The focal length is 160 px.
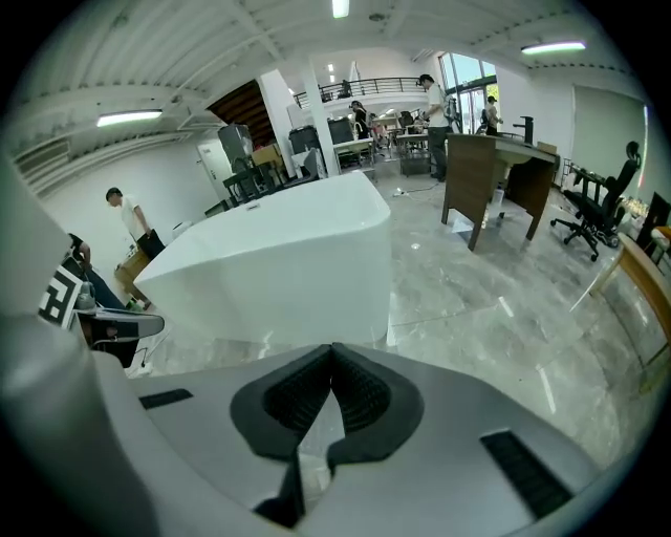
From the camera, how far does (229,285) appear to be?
0.458 m

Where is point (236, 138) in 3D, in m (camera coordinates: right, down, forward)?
(-2.051, -2.619, 2.479)

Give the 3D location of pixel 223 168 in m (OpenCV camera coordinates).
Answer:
(-3.556, -3.076, 4.019)

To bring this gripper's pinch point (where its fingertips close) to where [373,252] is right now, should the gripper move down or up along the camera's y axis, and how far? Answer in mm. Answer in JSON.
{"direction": "up", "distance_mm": 80}

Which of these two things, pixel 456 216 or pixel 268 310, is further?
pixel 456 216

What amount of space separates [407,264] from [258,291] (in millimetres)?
901

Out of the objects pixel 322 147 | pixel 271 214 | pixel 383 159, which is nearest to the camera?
pixel 271 214

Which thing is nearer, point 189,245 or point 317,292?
point 317,292

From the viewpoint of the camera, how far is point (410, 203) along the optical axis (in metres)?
1.727

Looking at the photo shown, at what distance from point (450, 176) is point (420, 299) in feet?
3.237

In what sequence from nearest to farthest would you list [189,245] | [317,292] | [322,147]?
[317,292] → [189,245] → [322,147]

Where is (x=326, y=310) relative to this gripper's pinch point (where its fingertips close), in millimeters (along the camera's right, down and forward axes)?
(-20, 113, 435)

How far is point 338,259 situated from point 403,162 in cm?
334.6

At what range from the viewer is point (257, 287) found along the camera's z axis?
45.7 cm

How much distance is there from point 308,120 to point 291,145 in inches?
57.55

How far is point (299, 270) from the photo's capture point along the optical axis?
40.3 cm

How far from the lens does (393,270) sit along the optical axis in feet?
3.248

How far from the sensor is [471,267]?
0.830 meters

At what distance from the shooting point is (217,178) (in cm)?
383.1

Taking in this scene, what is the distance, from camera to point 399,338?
65.1cm

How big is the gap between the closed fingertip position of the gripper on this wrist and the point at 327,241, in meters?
0.259

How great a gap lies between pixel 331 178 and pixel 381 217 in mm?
635

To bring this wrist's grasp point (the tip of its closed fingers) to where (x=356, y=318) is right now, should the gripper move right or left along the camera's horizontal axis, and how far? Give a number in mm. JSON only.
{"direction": "right", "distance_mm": 92}

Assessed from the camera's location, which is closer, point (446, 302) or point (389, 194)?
point (446, 302)

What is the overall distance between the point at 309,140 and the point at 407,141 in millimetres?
1862

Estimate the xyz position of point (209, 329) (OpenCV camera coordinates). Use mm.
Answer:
(-736, 390, 747)

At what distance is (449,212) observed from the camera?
4.622ft
